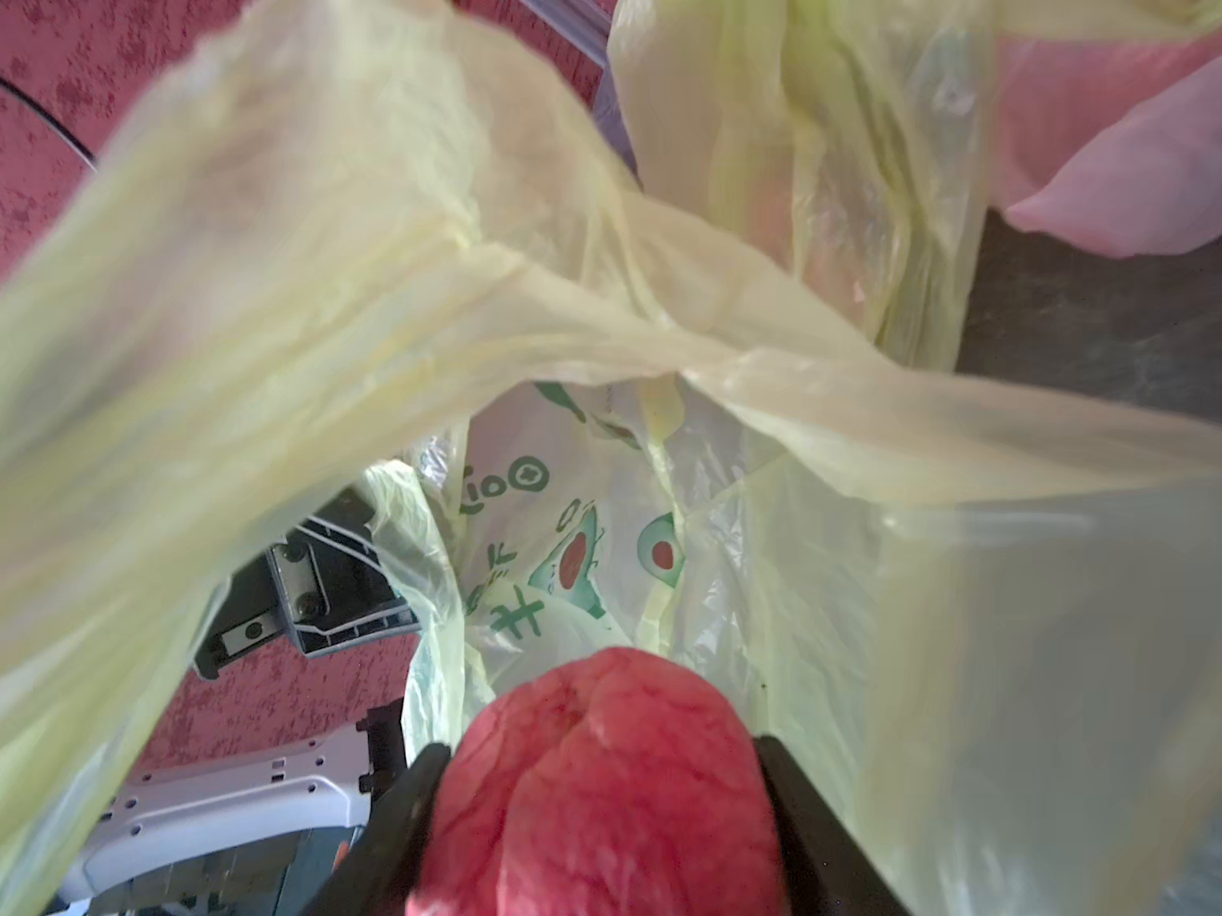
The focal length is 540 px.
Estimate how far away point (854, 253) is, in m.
0.221
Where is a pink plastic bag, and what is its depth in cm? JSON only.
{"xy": [1153, 142], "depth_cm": 17.1}
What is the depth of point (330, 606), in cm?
18.6
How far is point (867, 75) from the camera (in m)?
0.196
